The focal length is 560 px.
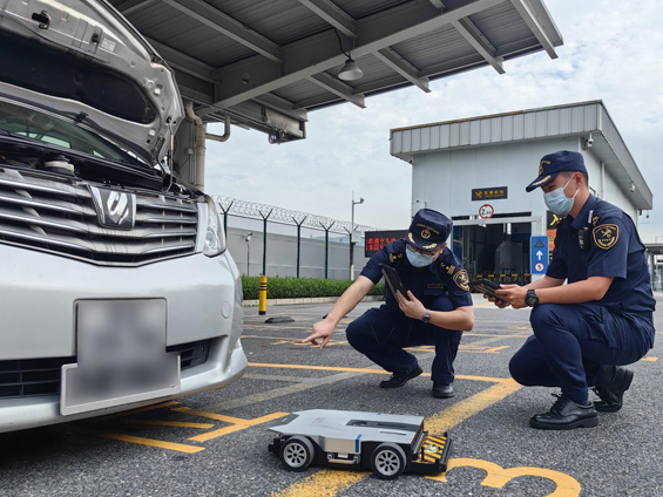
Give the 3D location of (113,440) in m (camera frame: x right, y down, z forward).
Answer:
(-0.94, 0.83, 2.41)

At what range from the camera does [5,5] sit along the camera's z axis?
8.04ft

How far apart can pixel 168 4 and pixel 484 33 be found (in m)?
4.46

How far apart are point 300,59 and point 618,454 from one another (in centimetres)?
797

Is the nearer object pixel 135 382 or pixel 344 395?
pixel 135 382

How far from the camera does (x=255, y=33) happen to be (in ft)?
28.4

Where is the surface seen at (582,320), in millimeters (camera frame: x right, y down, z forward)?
(1230, 354, 2693)

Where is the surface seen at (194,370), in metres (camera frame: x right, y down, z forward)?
(-0.59, 0.53, 2.39)

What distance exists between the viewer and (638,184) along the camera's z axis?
3688 cm

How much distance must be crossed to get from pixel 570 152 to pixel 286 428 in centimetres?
218

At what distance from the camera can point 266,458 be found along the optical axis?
216cm

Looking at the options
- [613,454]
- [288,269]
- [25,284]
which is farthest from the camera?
[288,269]

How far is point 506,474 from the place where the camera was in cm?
198

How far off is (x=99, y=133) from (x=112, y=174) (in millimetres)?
559

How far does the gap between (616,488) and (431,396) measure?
5.03ft

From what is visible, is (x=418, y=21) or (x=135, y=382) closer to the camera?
(x=135, y=382)

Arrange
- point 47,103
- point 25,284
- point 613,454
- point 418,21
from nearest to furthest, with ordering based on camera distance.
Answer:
point 25,284
point 613,454
point 47,103
point 418,21

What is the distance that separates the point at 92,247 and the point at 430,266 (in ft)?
6.73

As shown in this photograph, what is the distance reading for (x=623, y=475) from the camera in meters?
1.99

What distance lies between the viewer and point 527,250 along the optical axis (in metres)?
31.2

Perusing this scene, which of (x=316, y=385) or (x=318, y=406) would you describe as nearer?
(x=318, y=406)

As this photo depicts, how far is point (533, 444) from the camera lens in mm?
2356

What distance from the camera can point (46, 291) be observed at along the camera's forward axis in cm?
184
